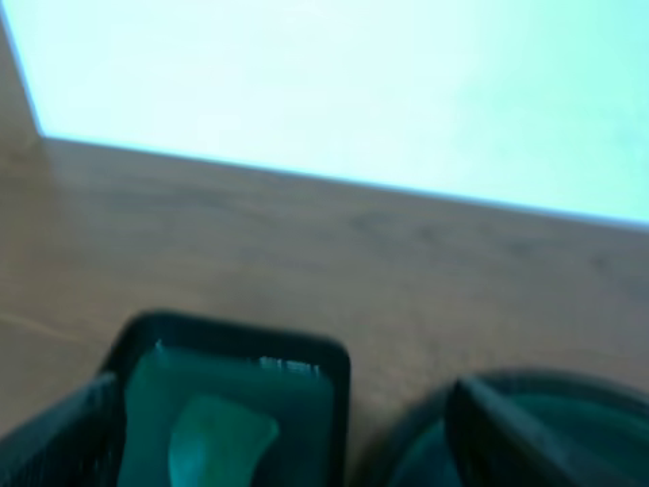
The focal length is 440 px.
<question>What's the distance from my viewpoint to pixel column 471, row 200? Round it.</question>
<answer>0.63 m from the camera.</answer>
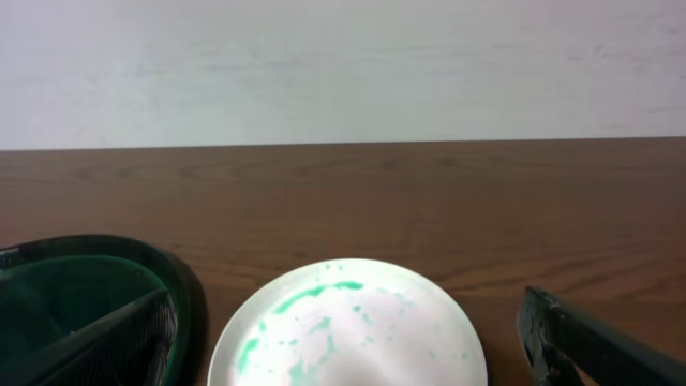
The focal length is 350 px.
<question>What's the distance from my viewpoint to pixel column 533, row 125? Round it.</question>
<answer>0.58 m from the camera.</answer>
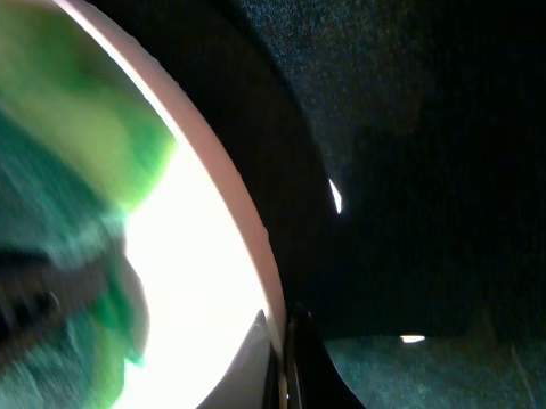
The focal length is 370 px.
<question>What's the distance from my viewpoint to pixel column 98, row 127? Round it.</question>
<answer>0.10 m from the camera.</answer>
